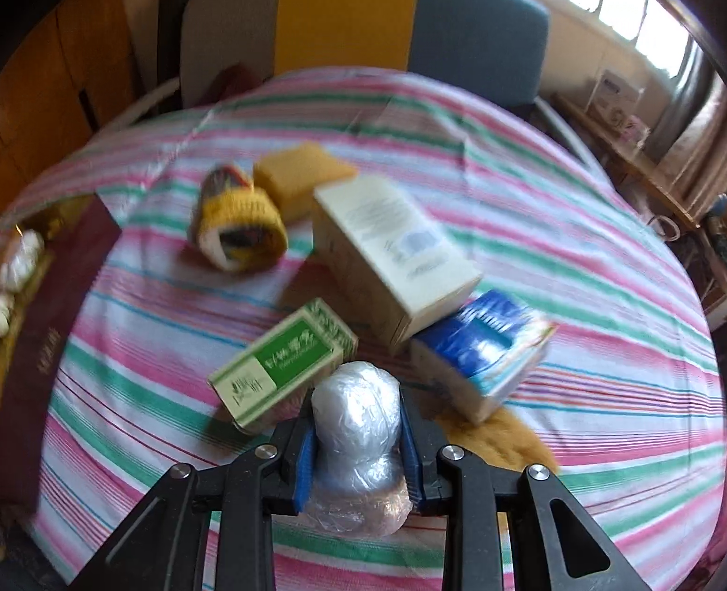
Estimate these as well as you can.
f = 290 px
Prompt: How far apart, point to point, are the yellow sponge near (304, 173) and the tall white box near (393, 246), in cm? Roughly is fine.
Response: 10

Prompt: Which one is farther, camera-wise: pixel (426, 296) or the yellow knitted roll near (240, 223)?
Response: yellow knitted roll near (240, 223)

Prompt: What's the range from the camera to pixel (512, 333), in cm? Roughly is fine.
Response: 14

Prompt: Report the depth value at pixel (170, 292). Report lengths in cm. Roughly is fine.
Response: 17

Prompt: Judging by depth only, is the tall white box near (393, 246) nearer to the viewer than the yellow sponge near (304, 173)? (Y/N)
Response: Y

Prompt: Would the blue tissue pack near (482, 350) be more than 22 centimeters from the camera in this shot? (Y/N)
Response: N

